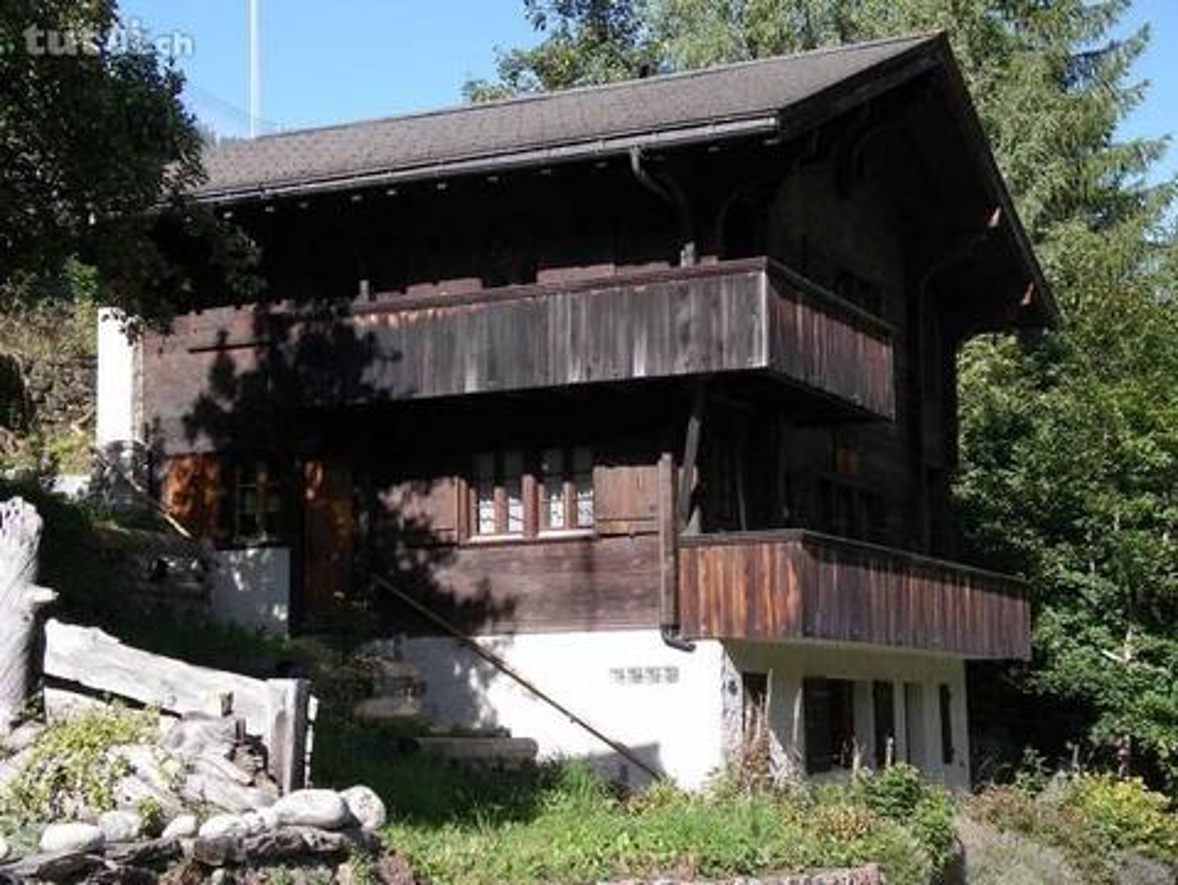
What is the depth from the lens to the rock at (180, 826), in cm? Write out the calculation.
Edge pixels: (162, 830), (198, 828)
Real span across the line of sight ≈ 21.9 cm
Apparent span = √((198 − 162)² + (830 − 828)²) = 36 px
Focal length ≈ 1940 px
Distance from the camera = focal length × real span ÷ apparent span = 1940 × 21.9 ÷ 36 = 1180.2 cm
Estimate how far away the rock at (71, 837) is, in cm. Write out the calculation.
Edge pixels: (39, 839), (104, 835)
Real span across the line of sight ≈ 36.2 cm
Apparent span = √((104 − 39)² + (839 − 835)²) = 65 px
Distance from the camera = focal length × real span ÷ apparent span = 1940 × 36.2 ÷ 65 = 1080.4 cm
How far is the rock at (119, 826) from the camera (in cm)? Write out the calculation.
Edge pixels: (96, 824), (142, 824)
Real span across the line of sight ≈ 27.1 cm
Apparent span = 142 − 96 = 46 px
Distance from the camera = focal length × real span ÷ apparent span = 1940 × 27.1 ÷ 46 = 1142.9 cm
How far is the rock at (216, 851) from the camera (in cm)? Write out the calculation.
Edge pixels: (191, 848), (242, 848)
Real span across the line of sight ≈ 29.8 cm
Apparent span = 242 − 191 = 51 px
Distance from the camera = focal length × real span ÷ apparent span = 1940 × 29.8 ÷ 51 = 1133.6 cm
